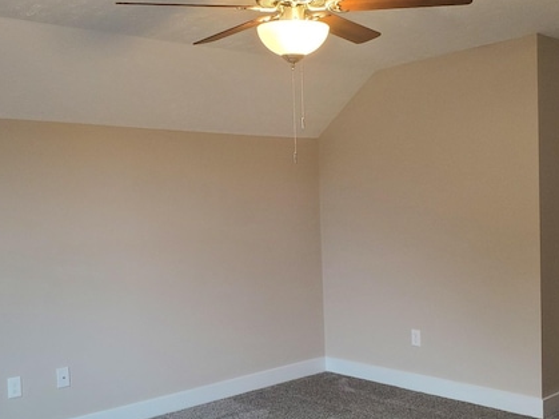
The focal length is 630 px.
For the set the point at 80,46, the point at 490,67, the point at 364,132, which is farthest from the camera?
the point at 364,132

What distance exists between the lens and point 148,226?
13.4 ft

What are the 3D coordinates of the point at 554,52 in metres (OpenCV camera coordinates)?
(1.66, -0.94, 3.85)

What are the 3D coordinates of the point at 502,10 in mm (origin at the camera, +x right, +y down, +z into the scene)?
(1118, -999, 3213)

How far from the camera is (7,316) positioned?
349cm

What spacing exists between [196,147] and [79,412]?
1.88 metres

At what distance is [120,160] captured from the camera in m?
3.97

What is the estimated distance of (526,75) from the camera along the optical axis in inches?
148

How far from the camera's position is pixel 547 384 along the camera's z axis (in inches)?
149

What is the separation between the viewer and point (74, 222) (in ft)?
12.3

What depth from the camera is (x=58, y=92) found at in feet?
11.5

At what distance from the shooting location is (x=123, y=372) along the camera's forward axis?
3.93 m

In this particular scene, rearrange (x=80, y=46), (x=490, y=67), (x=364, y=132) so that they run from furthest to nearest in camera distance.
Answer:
1. (x=364, y=132)
2. (x=490, y=67)
3. (x=80, y=46)

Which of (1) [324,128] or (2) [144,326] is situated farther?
(1) [324,128]

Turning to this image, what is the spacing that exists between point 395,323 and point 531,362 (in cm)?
104

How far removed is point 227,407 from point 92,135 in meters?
1.97

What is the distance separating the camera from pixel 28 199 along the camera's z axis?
359 cm

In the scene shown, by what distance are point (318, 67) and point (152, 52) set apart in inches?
46.7

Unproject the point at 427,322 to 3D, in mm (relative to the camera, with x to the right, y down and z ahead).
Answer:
(1030, 785, 4343)

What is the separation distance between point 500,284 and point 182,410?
87.5 inches

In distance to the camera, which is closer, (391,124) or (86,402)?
(86,402)

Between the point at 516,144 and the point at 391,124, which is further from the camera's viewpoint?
the point at 391,124

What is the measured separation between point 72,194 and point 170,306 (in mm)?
983
